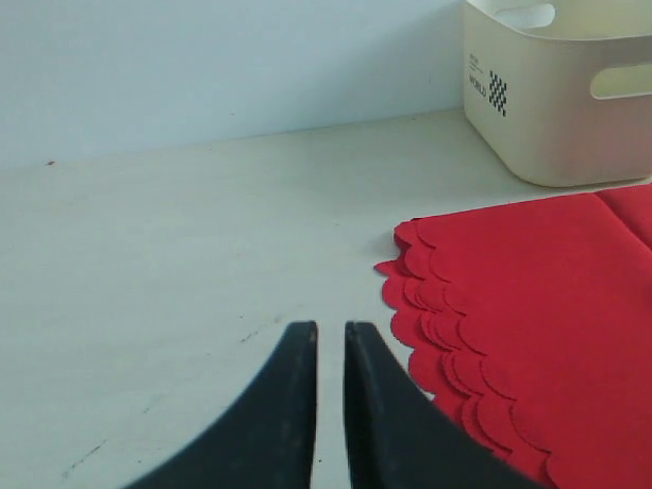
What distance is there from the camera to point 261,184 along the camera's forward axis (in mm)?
578

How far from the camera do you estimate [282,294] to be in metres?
0.418

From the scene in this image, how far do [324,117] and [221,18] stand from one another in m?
0.175

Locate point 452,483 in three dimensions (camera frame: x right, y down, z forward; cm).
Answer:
(1.5, 2.7, 6.2)

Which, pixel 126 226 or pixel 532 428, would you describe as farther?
pixel 126 226

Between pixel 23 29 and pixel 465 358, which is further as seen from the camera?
pixel 23 29

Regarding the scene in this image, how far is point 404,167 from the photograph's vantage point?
1.895 feet

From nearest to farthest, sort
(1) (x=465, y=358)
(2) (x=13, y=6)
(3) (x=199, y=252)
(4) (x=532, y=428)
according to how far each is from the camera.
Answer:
1. (4) (x=532, y=428)
2. (1) (x=465, y=358)
3. (3) (x=199, y=252)
4. (2) (x=13, y=6)

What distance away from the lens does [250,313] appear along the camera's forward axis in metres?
0.404

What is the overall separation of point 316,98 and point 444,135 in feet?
0.559

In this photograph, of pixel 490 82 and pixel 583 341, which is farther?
pixel 490 82

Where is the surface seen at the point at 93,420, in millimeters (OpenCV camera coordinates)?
(-147, 111, 340)

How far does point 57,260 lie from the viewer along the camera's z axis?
1.617ft

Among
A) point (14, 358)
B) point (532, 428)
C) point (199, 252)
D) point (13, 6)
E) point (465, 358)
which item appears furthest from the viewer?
point (13, 6)

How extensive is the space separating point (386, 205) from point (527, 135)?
0.152 metres

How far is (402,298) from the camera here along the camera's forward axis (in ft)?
1.296

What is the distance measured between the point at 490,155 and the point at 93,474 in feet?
1.557

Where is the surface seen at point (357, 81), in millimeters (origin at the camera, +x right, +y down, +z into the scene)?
(41, -210, 664)

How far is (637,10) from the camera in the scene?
0.574m

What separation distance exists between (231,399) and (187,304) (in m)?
0.106

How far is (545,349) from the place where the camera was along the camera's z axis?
0.338 metres

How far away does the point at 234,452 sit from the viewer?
0.227 ft

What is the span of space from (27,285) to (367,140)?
39.5 cm
